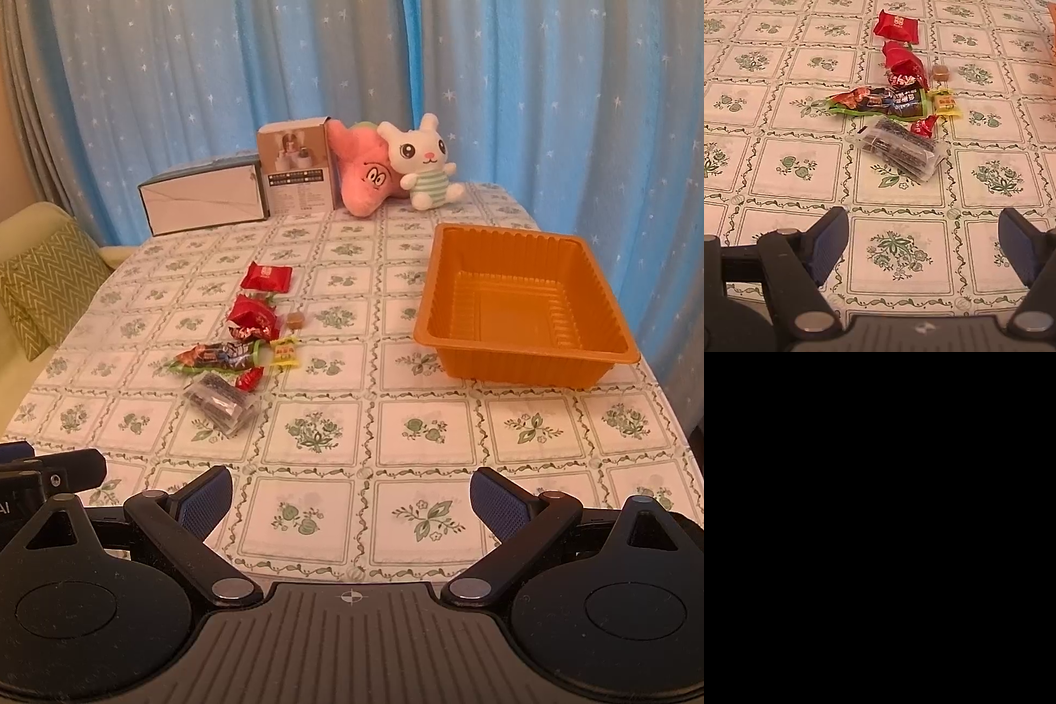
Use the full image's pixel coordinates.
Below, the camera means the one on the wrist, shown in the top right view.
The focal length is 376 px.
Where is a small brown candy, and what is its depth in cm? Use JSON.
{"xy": [940, 72], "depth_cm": 47.8}
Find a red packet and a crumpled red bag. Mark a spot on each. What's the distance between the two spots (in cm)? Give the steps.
Red packet: pixel (897, 27), depth ≈ 52.4 cm
Crumpled red bag: pixel (903, 60), depth ≈ 43.6 cm
Offset across the image ≈ 6.5 cm
Depth offset = 52.4 - 43.6 = 8.8 cm
Straight-line distance = sqrt(offset across the image^2 + depth offset^2) = sqrt(6.5^2 + 8.8^2) = 10.9 cm
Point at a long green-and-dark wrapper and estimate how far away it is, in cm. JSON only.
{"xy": [879, 104], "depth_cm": 41.1}
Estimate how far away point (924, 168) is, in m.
0.354
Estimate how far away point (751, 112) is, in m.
0.396
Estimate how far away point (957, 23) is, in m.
0.595
